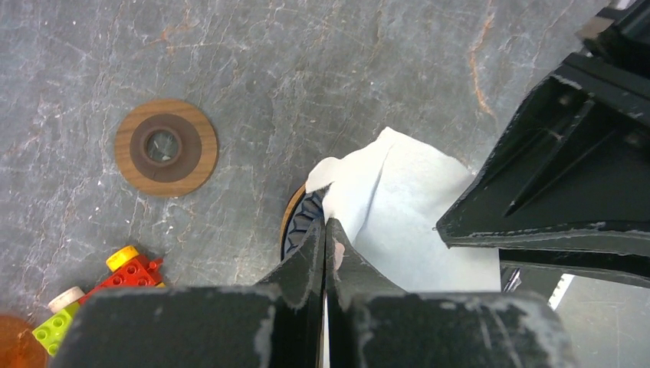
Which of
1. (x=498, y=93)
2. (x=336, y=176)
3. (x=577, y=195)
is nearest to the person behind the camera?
(x=577, y=195)

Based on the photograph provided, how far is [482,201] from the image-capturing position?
5.61 inches

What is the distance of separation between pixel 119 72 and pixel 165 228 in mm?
168

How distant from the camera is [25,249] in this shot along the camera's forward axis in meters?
0.33

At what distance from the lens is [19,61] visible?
32.9 cm

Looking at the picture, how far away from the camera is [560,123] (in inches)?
4.91

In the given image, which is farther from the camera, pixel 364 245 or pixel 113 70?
pixel 113 70

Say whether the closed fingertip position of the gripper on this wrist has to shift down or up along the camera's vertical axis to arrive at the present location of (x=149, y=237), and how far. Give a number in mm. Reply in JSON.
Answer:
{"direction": "down", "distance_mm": 35}

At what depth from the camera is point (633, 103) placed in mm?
92

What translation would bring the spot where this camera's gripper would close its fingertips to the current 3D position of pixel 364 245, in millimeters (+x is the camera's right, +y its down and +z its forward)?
(18, 10, 8)

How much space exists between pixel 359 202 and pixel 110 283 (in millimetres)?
283

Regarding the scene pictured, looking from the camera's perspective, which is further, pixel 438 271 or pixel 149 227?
pixel 149 227

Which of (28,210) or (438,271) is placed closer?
(438,271)

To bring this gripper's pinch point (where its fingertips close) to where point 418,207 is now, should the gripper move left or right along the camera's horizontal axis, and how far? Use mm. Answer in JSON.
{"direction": "right", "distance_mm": 45}

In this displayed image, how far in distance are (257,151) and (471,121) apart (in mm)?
247

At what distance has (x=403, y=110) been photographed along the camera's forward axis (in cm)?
37.6

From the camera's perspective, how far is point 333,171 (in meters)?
0.15

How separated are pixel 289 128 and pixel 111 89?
0.611 feet

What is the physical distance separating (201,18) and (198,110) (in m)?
0.10

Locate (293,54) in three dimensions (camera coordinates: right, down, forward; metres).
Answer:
(-0.041, -0.143, 0.362)

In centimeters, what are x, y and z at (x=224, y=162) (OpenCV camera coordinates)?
(-11.2, -2.4, 35.1)

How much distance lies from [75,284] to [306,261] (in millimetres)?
352

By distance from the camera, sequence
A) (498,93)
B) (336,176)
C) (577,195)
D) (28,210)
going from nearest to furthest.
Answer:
1. (577,195)
2. (336,176)
3. (28,210)
4. (498,93)

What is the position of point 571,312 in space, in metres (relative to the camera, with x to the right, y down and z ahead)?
(0.289, 0.153, 0.393)

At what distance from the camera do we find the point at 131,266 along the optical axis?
30.8 centimetres

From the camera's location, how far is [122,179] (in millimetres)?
338

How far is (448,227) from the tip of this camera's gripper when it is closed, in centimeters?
5.6
